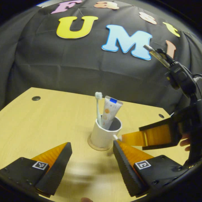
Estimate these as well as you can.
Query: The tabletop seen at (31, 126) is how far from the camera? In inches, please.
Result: 10 in
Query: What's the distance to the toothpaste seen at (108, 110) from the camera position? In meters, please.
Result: 0.25 m
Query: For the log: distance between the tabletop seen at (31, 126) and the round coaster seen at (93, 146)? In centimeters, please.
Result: 26 cm
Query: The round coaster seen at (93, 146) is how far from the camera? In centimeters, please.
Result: 28 cm
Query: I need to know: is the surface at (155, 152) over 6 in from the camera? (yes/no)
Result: yes
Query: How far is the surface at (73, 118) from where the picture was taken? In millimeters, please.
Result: 398 mm
